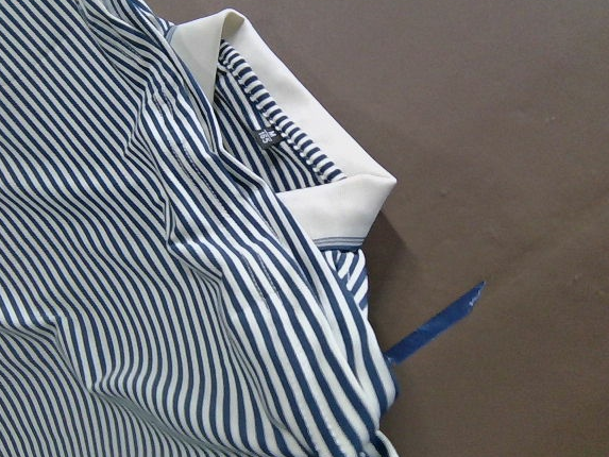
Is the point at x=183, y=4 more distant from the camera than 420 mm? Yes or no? no
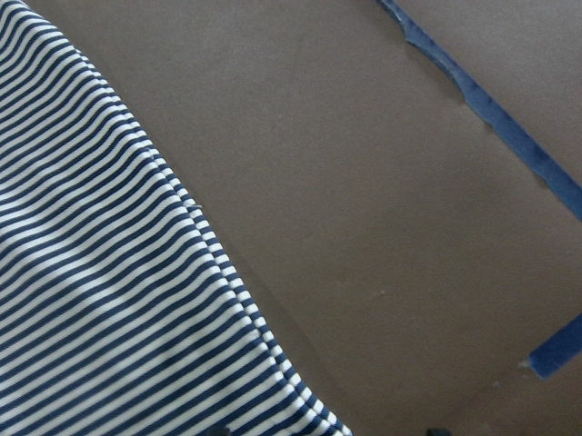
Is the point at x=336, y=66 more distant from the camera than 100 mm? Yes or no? yes
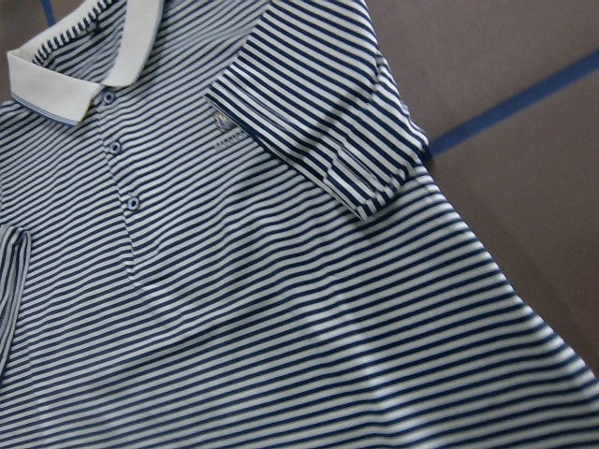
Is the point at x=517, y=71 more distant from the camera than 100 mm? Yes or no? yes
